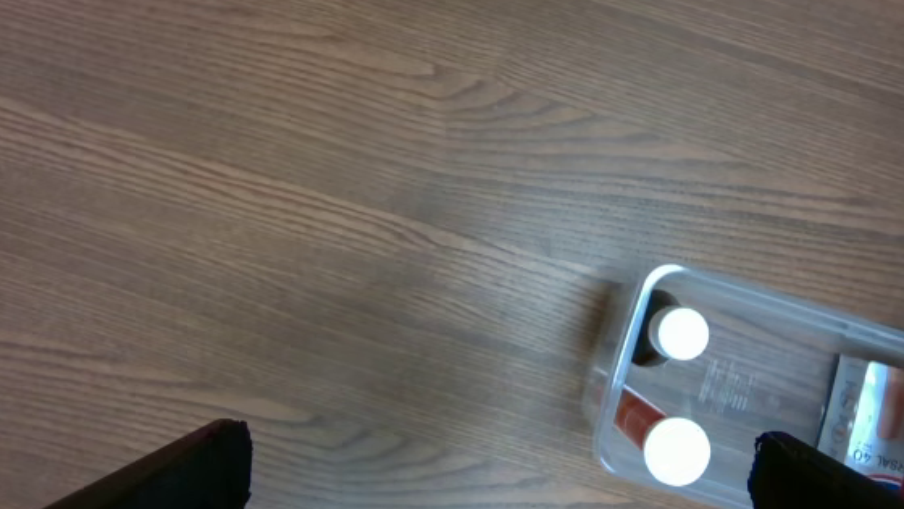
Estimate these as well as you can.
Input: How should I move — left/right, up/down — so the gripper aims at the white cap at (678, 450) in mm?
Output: right: 92 / down: 129
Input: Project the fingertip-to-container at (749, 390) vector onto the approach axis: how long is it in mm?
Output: 258
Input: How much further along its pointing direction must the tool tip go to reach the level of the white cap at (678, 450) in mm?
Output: 126
